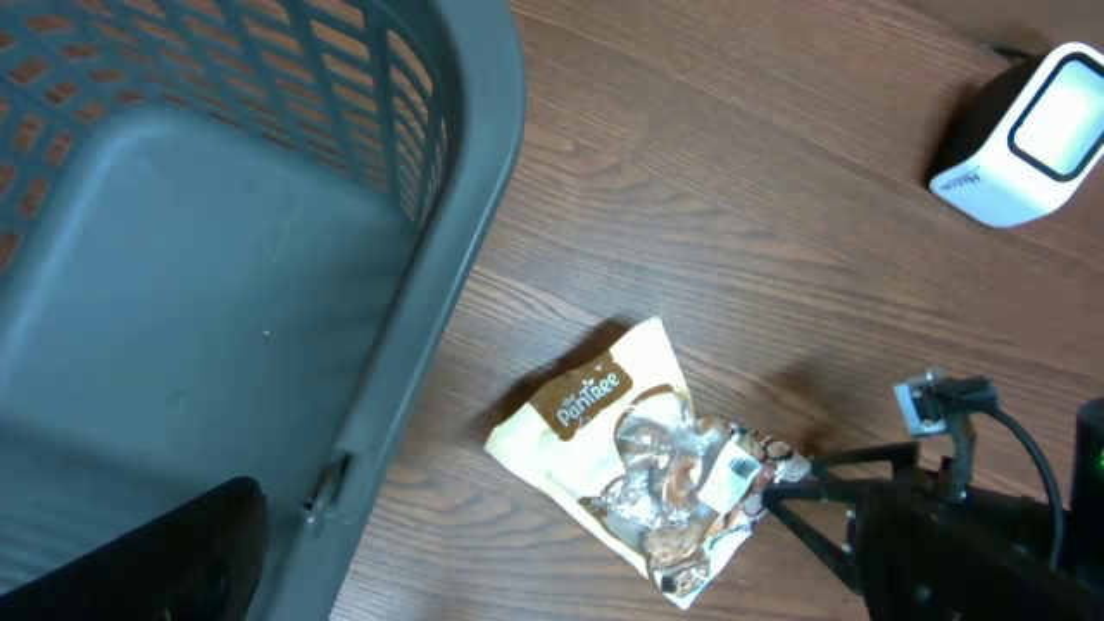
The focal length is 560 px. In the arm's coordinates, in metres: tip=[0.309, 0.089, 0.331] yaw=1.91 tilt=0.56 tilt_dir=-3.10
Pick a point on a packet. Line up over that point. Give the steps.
Packet: pixel (658, 473)
Going straight down, the gripper lands at: (471, 389)
Offset right in the image ≈ 0.138 m
Offset up in the image ≈ -0.060 m
Image right, in the arm's axes = (cos(yaw), sin(yaw)) = (cos(1.91), sin(1.91)) = (-0.333, 0.943)
Image up, in the arm's axes = (-sin(yaw), cos(yaw)) = (-0.943, -0.333)
Move = offset right * image right + offset up * image up = 0.138 * (-0.333, 0.943) + (-0.060) * (-0.943, -0.333) = (0.011, 0.150) m
Goal = tip + move = (0.309, 0.089) + (0.011, 0.150) = (0.320, 0.239) m
Length of the move = sqrt(0.011^2 + 0.150^2) = 0.150 m
Already lined up (within 0.02 m)? 0.150 >= 0.02, so no
